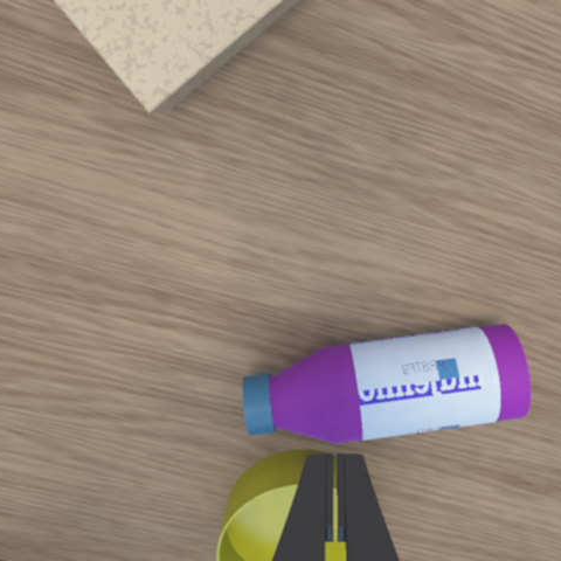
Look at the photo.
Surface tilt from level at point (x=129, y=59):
0°
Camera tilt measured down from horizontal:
72°
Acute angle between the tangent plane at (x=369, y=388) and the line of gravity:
60°
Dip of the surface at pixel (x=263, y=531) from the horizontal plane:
0°
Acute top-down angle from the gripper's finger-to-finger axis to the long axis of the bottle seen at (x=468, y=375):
6°
